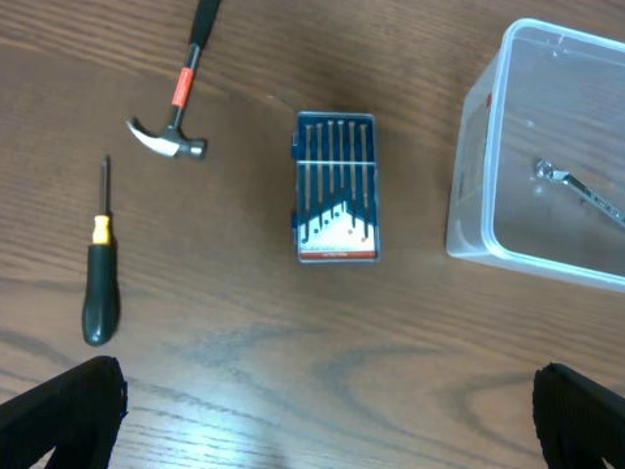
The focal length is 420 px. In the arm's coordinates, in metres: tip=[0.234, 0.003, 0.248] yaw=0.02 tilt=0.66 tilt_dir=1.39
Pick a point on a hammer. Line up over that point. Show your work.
Hammer: pixel (167, 143)
Going straight down, the gripper lands at: (281, 334)
Offset right in the image ~ -0.100 m
Offset up in the image ~ 0.155 m
Image right, in the arm's axes = (cos(yaw), sin(yaw)) = (cos(0.02), sin(0.02)) = (1.000, 0.020)
Image up, in the arm's axes = (-sin(yaw), cos(yaw)) = (-0.020, 1.000)
Move = offset right * image right + offset up * image up = -0.100 * (1.000, 0.020) + 0.155 * (-0.020, 1.000) = (-0.103, 0.153) m
Target = tip + move = (0.234, 0.003) + (-0.103, 0.153) = (0.131, 0.156) m
Distance to move = sqrt((-0.103)**2 + 0.153**2) = 0.184 m
Lined up to begin with (within 0.02 m)? 0.184 >= 0.02, so no
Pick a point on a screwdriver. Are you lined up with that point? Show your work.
Screwdriver: pixel (100, 310)
Going straight down, the gripper lands at: (281, 334)
Offset right in the image ~ -0.137 m
Offset up in the image ~ 0.018 m
Image right, in the arm's axes = (cos(yaw), sin(yaw)) = (cos(0.02), sin(0.02)) = (1.000, 0.020)
Image up, in the arm's axes = (-sin(yaw), cos(yaw)) = (-0.020, 1.000)
Move = offset right * image right + offset up * image up = -0.137 * (1.000, 0.020) + 0.018 * (-0.020, 1.000) = (-0.137, 0.015) m
Target = tip + move = (0.234, 0.003) + (-0.137, 0.015) = (0.097, 0.018) m
Distance to move = sqrt((-0.137)**2 + 0.015**2) = 0.138 m
Lined up (within 0.02 m)? 0.138 >= 0.02, so no
